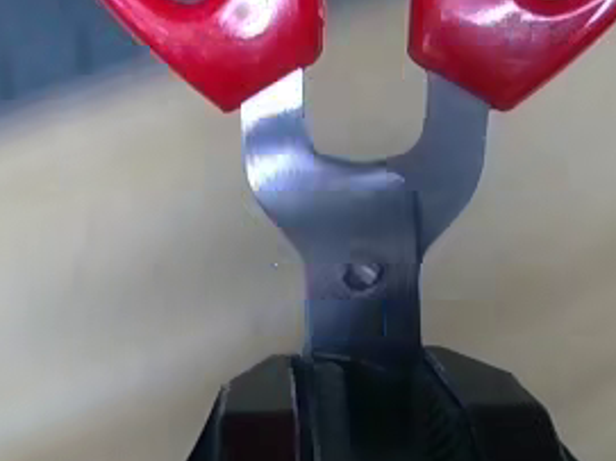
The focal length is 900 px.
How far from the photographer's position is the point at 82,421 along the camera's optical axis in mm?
219

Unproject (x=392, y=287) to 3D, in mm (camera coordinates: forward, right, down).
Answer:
(100, 9, 6)

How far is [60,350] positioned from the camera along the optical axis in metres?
0.233

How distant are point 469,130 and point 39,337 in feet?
0.553

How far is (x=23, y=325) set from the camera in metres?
0.238

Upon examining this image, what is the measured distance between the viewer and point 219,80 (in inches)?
3.75

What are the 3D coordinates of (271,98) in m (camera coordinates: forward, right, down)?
(0.098, -0.004, -0.014)

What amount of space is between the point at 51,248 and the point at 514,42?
0.191 metres

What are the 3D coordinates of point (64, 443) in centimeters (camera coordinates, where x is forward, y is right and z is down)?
(21.5, -6.0, 5.3)

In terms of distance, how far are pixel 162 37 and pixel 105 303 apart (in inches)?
6.24

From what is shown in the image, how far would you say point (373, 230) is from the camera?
10.0 centimetres

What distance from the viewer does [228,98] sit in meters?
0.097

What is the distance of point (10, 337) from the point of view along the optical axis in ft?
0.774

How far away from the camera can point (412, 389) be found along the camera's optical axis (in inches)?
3.87

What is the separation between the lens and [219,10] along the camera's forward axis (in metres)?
0.092

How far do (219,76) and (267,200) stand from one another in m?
0.015
